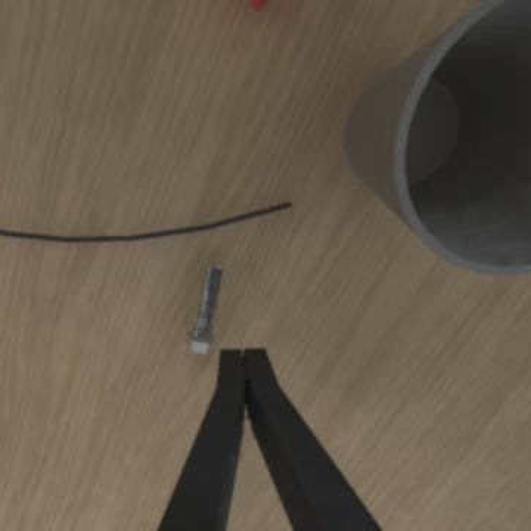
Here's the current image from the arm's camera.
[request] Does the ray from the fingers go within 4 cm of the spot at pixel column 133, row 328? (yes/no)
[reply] no
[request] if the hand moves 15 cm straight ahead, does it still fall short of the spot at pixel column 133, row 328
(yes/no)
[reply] no
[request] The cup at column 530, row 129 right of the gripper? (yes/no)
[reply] yes
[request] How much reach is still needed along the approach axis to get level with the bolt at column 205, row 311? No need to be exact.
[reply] 5 cm
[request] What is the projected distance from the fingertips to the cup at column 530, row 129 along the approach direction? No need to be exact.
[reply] 2 cm
